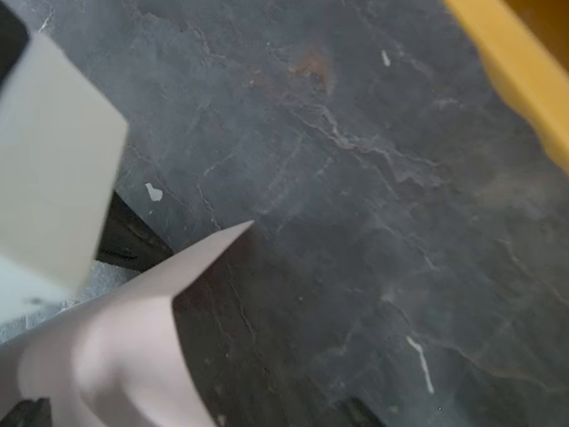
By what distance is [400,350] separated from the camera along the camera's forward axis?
0.459 feet

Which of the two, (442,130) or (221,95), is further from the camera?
(221,95)

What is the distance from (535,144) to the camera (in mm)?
136

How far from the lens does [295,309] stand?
0.501ft

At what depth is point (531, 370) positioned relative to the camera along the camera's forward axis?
12.9 cm

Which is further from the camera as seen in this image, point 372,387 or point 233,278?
point 233,278

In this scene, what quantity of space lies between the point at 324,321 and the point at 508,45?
9.4cm

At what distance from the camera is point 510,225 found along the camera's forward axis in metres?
0.135

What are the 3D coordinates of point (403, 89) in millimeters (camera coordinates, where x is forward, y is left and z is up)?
(150, -38, 39)

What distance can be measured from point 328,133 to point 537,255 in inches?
2.66

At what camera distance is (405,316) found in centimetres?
14.1

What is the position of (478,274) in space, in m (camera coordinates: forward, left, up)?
(0.136, -0.052, -0.015)

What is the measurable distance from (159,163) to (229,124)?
0.038m

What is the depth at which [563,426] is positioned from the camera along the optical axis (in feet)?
0.412

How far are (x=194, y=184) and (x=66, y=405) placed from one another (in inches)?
3.52

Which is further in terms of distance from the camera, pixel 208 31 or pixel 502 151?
pixel 208 31

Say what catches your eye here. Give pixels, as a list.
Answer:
- pink envelope [120, 366]
- tub [515, 76]

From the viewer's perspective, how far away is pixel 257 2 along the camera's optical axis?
17.6 cm
